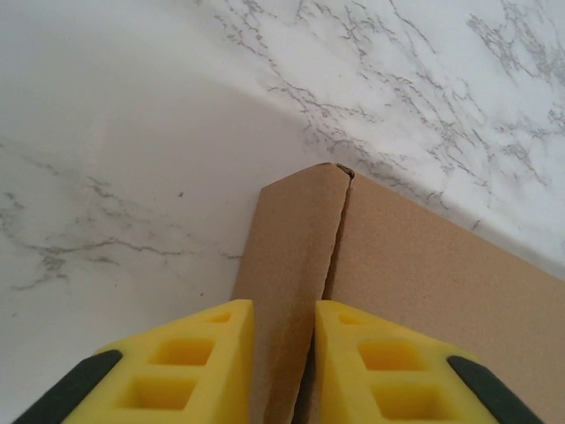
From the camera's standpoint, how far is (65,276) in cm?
10.7

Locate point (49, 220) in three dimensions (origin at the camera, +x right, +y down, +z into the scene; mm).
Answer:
(-72, 3, 106)

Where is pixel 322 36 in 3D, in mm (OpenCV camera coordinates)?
(20, -85, 168)

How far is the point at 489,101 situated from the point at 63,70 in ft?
0.833

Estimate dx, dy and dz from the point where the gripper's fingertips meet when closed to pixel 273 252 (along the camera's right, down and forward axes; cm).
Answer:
(-0.4, -1.6, 1.9)

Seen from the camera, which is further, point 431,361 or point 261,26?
point 261,26

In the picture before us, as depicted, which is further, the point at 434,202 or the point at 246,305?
the point at 434,202

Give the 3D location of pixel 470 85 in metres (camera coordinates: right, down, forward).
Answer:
(0.126, -0.084, 0.229)

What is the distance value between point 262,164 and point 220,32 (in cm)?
5.7

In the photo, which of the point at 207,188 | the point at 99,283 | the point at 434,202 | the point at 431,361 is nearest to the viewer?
the point at 431,361

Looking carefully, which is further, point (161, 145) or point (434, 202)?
point (434, 202)

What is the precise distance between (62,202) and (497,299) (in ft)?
0.539

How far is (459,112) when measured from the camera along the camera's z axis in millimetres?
220

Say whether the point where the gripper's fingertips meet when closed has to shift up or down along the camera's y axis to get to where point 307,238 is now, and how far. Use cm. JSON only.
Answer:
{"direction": "up", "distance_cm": 2.2}

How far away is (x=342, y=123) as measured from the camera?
0.170 meters

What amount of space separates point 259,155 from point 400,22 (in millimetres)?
128

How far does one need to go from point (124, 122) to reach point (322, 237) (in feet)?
0.261

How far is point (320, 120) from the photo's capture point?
0.535 feet

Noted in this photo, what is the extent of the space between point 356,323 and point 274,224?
0.052 meters

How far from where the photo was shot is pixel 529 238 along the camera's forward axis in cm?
25.2

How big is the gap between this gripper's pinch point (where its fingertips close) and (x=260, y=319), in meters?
0.013

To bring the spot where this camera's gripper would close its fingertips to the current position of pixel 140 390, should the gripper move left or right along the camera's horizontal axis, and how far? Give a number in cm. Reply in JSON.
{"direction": "left", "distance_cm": 2.5}

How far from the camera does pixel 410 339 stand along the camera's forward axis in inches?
2.75

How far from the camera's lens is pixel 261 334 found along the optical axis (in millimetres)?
101

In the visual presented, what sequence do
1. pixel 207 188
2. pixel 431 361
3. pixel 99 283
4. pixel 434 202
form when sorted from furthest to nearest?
pixel 434 202, pixel 207 188, pixel 99 283, pixel 431 361

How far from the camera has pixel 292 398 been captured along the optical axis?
3.45 inches

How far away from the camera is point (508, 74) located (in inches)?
10.09
